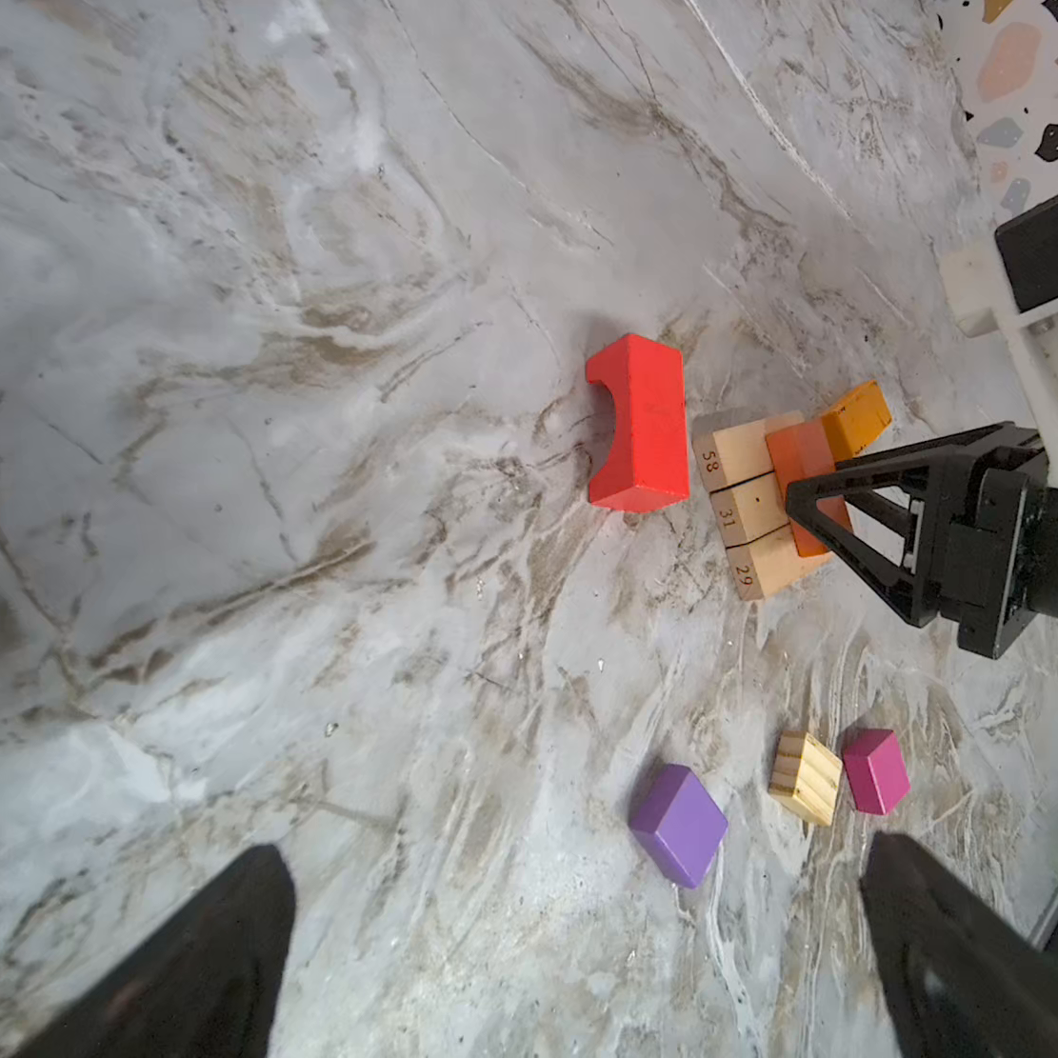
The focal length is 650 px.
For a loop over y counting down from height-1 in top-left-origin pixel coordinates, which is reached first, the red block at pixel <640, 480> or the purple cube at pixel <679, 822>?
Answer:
The purple cube.
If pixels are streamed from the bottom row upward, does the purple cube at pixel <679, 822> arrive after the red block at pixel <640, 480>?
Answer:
No.
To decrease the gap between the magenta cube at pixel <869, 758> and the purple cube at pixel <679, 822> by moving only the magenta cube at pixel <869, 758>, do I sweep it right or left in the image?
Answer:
Left.
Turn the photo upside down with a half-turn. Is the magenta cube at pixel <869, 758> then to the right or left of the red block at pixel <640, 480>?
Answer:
Left.
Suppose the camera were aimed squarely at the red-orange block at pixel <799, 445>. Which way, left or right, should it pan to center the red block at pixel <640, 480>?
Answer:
Left.
